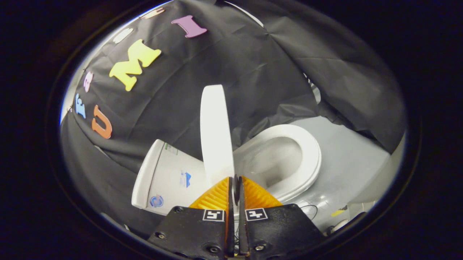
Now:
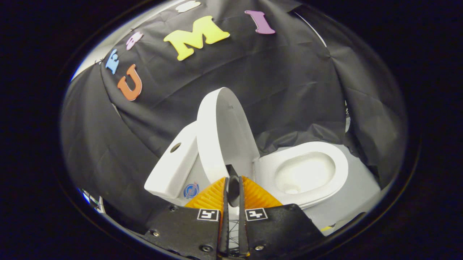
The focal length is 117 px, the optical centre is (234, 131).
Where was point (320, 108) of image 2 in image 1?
[281, 88]
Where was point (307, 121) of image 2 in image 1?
[273, 104]
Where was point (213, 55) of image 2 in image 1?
[154, 75]
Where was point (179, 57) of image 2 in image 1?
[127, 88]
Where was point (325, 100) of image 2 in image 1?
[282, 78]
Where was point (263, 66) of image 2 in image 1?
[203, 68]
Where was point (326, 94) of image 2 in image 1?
[280, 72]
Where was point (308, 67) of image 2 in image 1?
[250, 52]
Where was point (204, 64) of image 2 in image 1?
[150, 86]
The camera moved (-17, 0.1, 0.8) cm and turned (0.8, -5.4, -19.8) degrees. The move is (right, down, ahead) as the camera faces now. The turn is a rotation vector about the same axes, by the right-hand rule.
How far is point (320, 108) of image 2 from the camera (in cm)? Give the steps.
Match in image 1: (281, 88)
Lens distortion: too large to triangulate
Depth: about 75.9 cm
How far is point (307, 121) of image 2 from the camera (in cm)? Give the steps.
Match in image 1: (273, 104)
Lens distortion: too large to triangulate
Depth: about 87.8 cm
